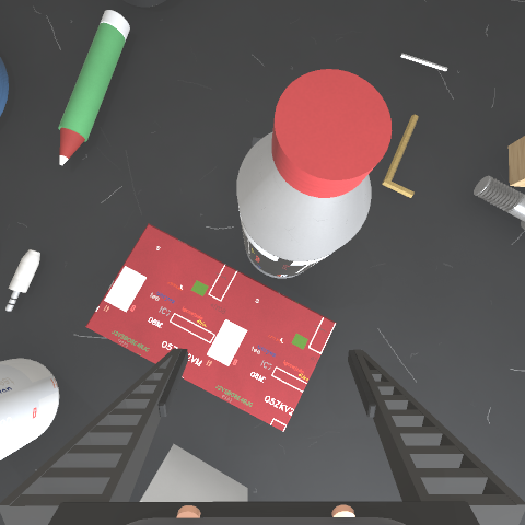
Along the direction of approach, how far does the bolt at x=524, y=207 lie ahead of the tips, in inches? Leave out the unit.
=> 4.1
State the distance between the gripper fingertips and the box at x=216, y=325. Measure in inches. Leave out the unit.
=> 2.3
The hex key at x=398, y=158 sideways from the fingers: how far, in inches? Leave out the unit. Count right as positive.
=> +3.8
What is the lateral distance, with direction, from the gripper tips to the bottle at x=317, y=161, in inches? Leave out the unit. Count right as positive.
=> +0.5
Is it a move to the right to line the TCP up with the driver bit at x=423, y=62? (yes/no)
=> yes
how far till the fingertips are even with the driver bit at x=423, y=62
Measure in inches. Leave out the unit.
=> 6.8
